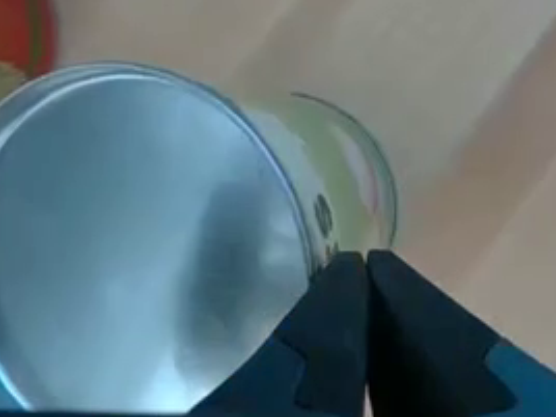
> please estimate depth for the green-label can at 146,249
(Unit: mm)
125 mm.
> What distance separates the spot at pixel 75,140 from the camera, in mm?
122 mm.
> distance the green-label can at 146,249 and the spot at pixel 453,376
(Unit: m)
0.072 m.
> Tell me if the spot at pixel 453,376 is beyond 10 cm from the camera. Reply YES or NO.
NO.
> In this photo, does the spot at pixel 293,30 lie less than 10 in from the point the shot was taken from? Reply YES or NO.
YES.
